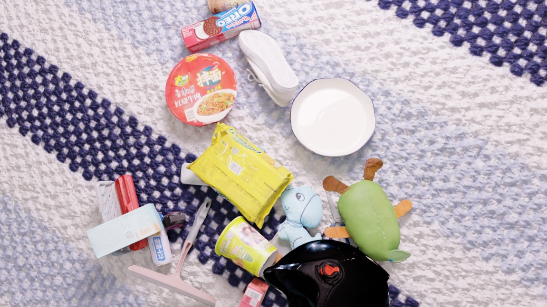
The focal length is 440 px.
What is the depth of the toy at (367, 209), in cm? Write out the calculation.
Endpoints: (374, 157), (374, 260)
Physical size ≈ 24.4 cm
Size in pixels = 260 - 157 = 103 px
Distance from the camera = focal length * physical size / size in pixels = 440 * 24.4 / 103 = 104.2 cm
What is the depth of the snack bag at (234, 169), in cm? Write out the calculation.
Endpoints: (207, 148), (275, 201)
Physical size ≈ 21.6 cm
Size in pixels = sqrt((275 - 207)^2 + (201 - 148)^2) = 86 px
Distance from the camera = focal length * physical size / size in pixels = 440 * 21.6 / 86 = 110.5 cm
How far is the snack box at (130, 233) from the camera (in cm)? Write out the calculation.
Endpoints: (91, 245), (159, 215)
Physical size ≈ 18.4 cm
Size in pixels = sqrt((159 - 91)^2 + (245 - 215)^2) = 74 px
Distance from the camera = focal length * physical size / size in pixels = 440 * 18.4 / 74 = 109.4 cm
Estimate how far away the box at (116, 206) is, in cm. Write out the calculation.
Endpoints: (118, 177), (135, 251)
Physical size ≈ 19.8 cm
Size in pixels = sqrt((135 - 118)^2 + (251 - 177)^2) = 76 px
Distance from the camera = focal length * physical size / size in pixels = 440 * 19.8 / 76 = 114.6 cm
